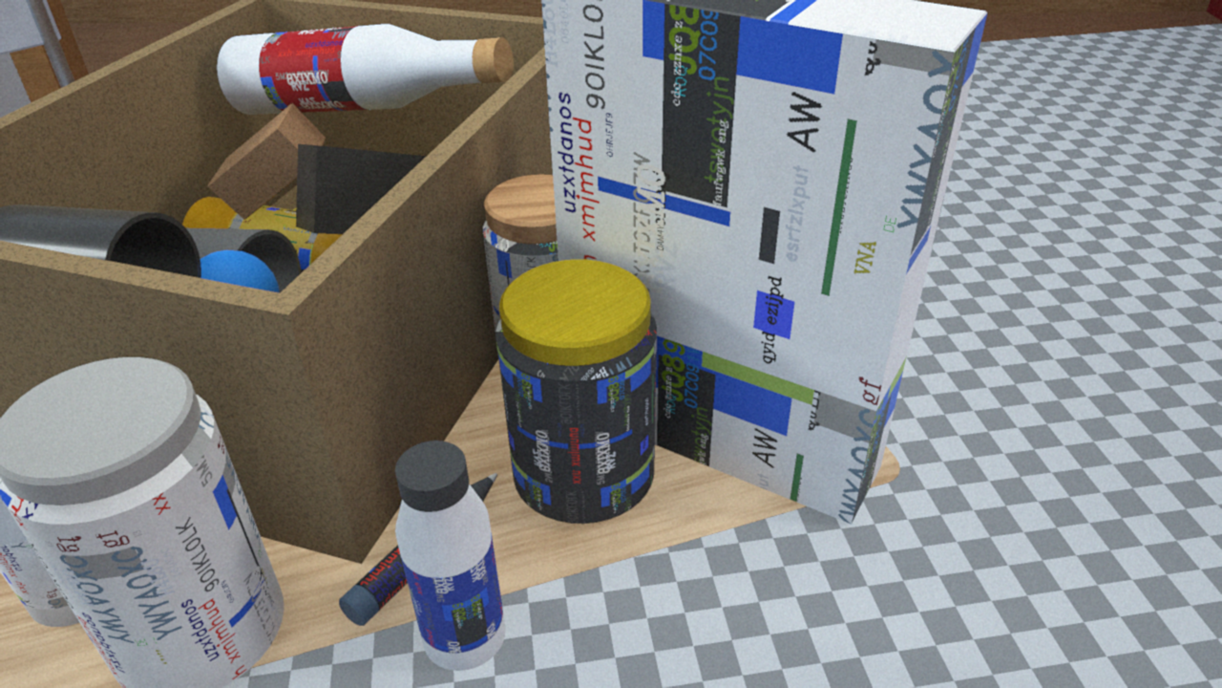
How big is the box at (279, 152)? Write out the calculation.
Actual span ≈ 8.6 cm
Edges: (223, 200), (312, 125)
Apparent span = sqrt((312 - 223)^2 + (200 - 125)^2) = 116 px
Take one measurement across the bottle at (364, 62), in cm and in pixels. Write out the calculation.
Actual span ≈ 5.8 cm
Edges: (363, 26), (367, 109)
Apparent span = sqrt((367 - 363)^2 + (109 - 26)^2) = 83 px
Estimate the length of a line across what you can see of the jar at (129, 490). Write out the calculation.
Actual span ≈ 16.4 cm
Edges: (56, 375), (244, 671)
Apparent span = sqrt((244 - 56)^2 + (671 - 375)^2) = 351 px
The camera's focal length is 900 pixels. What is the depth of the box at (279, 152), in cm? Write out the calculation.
Depth = focal length * actual span / apparent span = 900 * 8.6 / 116 = 66.7 cm
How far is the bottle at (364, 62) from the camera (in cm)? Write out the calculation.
Depth = focal length * actual span / apparent span = 900 * 5.8 / 83 = 62.9 cm
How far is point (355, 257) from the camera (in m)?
0.436
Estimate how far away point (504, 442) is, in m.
0.570
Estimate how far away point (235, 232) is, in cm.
61.2
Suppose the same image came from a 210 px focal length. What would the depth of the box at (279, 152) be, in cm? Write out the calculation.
Depth = focal length * actual span / apparent span = 210 * 8.6 / 116 = 15.6 cm
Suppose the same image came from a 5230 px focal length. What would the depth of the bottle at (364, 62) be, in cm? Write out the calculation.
Depth = focal length * actual span / apparent span = 5230 * 5.8 / 83 = 365.5 cm
